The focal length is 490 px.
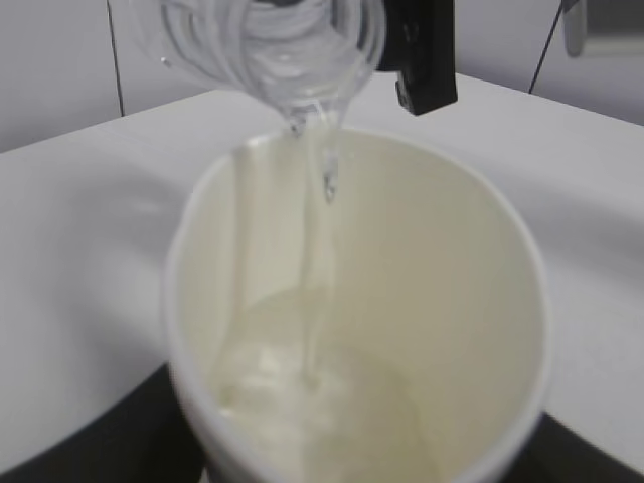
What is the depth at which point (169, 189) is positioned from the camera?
0.317 metres

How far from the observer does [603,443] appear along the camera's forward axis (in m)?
0.198

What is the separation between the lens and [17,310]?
0.221m

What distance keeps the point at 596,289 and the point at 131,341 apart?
9.71 inches

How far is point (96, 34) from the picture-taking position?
36.0 centimetres

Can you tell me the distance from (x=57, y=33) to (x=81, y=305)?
21.2 centimetres

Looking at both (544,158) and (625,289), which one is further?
(544,158)

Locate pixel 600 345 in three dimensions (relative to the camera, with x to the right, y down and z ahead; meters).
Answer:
(0.136, 0.059, 0.244)

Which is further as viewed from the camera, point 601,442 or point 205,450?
point 601,442

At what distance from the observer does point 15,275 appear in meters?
0.239

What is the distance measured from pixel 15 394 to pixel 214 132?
24.9cm

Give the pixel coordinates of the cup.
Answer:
(453, 303)

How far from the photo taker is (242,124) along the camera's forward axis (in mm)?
411

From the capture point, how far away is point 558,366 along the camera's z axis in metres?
0.229

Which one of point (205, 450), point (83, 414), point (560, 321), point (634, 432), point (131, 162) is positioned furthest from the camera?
point (131, 162)

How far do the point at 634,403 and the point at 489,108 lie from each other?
0.362 m

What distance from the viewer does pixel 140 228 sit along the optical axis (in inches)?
11.02

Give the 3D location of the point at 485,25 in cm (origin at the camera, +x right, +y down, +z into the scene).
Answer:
(19.5, -23.8, 59.6)
